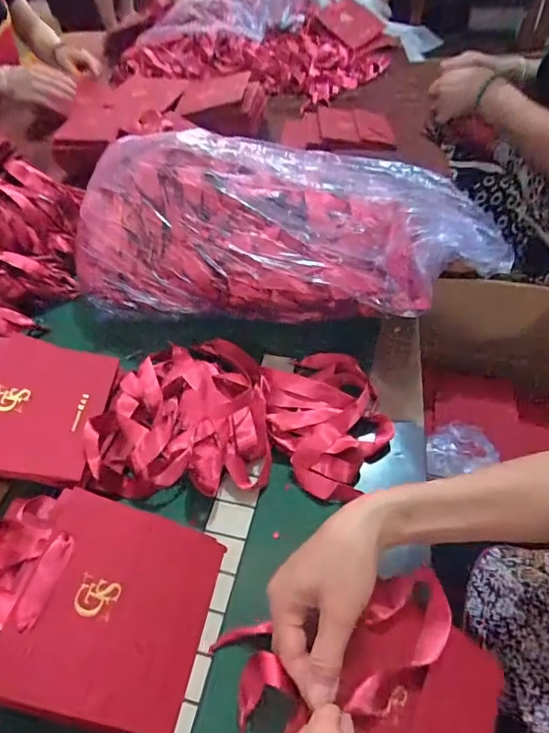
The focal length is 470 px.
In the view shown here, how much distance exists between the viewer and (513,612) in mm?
462

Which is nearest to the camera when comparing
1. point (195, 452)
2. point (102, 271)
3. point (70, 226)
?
point (195, 452)

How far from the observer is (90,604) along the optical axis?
1.141 feet

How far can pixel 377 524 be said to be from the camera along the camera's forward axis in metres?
0.33

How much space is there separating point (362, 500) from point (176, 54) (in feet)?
4.10

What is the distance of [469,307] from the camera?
0.77 meters

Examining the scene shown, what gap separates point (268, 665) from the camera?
1.045 ft

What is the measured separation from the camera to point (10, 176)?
63.2cm

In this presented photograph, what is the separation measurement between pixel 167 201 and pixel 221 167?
0.07m

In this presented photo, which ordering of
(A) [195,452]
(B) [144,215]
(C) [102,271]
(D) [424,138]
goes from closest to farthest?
(A) [195,452]
(B) [144,215]
(C) [102,271]
(D) [424,138]

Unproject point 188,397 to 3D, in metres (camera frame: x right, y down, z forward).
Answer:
(-0.089, 0.032, 0.485)

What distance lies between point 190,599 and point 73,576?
0.09 m

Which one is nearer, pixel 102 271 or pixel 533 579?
pixel 533 579

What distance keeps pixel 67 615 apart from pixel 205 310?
0.33 m

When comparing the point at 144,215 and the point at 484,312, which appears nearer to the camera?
the point at 144,215

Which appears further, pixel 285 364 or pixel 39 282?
pixel 39 282

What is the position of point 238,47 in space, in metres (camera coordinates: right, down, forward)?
(-0.089, -0.781, 1.153)

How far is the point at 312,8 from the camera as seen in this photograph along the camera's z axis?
126.2cm

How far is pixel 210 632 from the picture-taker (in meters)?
0.38

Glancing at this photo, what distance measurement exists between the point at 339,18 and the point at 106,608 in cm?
140.6

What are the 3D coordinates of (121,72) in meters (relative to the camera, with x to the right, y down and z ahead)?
(-0.372, -0.714, 1.142)

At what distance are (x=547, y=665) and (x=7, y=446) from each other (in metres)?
0.54

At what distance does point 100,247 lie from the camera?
0.55 meters
